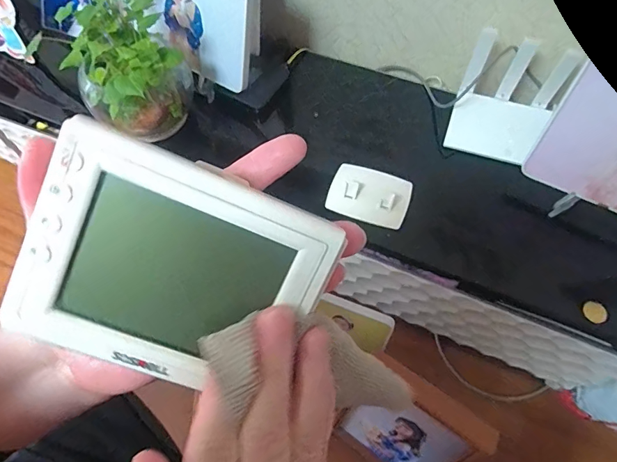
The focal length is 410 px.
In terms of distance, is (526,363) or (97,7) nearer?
(97,7)

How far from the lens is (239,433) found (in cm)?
15.4

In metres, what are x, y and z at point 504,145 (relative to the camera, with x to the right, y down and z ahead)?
(0.329, -0.143, 0.684)

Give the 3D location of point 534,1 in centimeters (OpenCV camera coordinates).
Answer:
(33.9, -34.6, 61.2)

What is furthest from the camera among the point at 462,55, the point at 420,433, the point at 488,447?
the point at 462,55

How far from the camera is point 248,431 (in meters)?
0.154

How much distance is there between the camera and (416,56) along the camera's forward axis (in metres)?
0.779

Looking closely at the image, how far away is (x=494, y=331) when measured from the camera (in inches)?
26.80

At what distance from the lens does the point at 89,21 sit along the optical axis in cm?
59.1

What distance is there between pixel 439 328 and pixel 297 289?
0.671 m

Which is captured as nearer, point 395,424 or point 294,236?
point 294,236

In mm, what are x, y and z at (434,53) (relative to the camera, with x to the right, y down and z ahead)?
(234, -330, 759)

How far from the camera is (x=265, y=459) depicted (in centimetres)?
15.4

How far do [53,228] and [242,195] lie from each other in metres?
0.070

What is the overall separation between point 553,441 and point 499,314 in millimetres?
402

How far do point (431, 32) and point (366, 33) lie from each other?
122mm

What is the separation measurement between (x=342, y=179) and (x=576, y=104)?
333 millimetres

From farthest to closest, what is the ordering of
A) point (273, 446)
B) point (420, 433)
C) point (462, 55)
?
point (462, 55) → point (420, 433) → point (273, 446)

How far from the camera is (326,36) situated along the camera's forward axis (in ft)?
2.672

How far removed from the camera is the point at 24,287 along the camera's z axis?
15.4 centimetres

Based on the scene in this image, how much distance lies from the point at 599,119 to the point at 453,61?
11.52 inches

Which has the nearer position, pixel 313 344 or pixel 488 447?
pixel 313 344

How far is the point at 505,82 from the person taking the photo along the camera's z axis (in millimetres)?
686
